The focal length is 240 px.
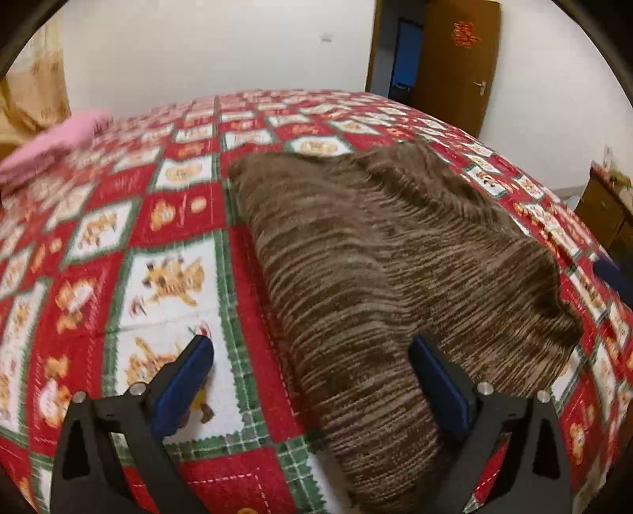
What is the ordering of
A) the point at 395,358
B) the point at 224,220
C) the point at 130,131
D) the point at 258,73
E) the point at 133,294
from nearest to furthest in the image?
the point at 395,358, the point at 133,294, the point at 224,220, the point at 130,131, the point at 258,73

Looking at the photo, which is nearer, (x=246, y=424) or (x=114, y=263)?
(x=246, y=424)

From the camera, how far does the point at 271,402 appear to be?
105mm

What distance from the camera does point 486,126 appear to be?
1486mm

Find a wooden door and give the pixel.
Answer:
[459,59]

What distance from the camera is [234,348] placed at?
0.402 ft

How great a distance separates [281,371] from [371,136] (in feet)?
1.246

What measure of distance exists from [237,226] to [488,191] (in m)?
0.347

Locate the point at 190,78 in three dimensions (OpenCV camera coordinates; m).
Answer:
(-0.840, -1.338, 1.149)

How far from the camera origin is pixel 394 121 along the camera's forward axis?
1.585 ft

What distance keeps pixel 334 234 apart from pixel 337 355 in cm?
5.8

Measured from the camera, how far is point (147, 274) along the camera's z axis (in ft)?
0.484

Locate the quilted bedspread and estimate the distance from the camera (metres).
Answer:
(131, 222), 0.184 metres

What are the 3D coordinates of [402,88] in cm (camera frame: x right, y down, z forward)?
(153.8, -297.0, 294.7)

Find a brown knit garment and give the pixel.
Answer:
(380,269)

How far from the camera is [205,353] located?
0.101 metres

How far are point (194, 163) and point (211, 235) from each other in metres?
0.159

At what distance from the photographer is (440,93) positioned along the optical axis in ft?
5.708

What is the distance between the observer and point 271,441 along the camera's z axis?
0.091 meters

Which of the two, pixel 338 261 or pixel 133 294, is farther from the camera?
pixel 133 294
